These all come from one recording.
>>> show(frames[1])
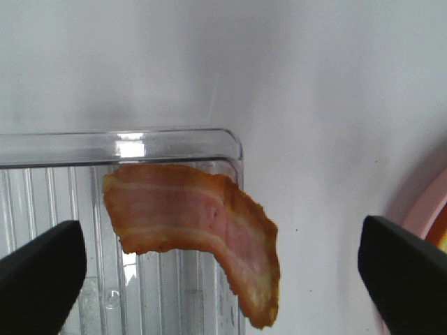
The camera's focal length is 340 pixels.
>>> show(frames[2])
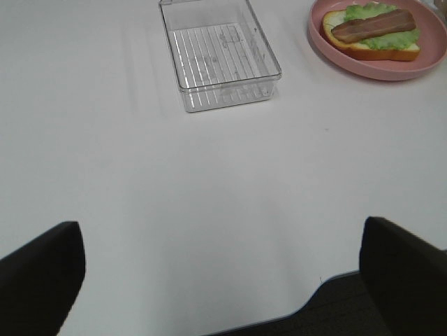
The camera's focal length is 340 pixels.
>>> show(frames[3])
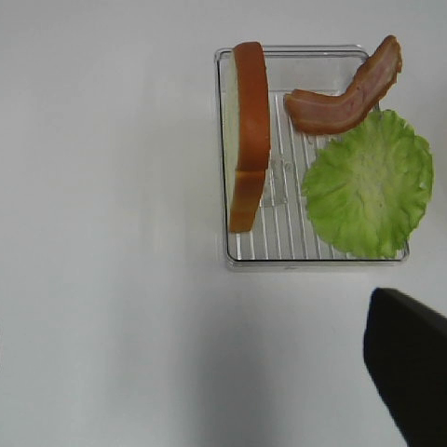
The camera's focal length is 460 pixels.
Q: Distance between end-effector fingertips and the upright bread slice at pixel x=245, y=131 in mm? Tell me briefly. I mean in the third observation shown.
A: Close to 182 mm.
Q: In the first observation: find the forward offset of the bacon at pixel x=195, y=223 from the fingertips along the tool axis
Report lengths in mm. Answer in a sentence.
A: That'd be 59 mm.
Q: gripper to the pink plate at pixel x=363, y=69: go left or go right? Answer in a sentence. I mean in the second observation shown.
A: It's right for the pink plate at pixel x=363, y=69.
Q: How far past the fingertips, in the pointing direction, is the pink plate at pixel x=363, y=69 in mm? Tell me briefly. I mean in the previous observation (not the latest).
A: 394 mm forward.
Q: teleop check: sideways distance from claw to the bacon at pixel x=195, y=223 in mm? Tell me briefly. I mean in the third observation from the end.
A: 13 mm to the left, roughly.
